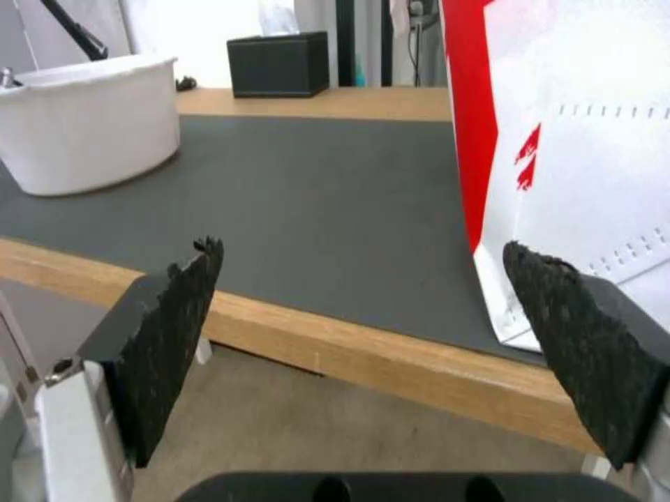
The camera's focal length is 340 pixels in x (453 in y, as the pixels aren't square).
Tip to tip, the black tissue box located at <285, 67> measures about 0.222 metres.
